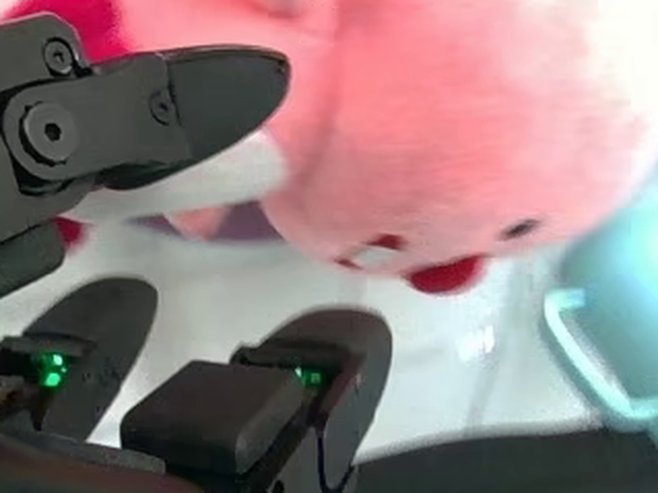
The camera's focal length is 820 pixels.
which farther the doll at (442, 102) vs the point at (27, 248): the doll at (442, 102)
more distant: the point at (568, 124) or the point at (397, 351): the point at (397, 351)
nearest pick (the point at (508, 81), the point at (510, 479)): the point at (508, 81)
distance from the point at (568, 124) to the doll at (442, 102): 2.7 centimetres
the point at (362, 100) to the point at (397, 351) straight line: 25.6 centimetres
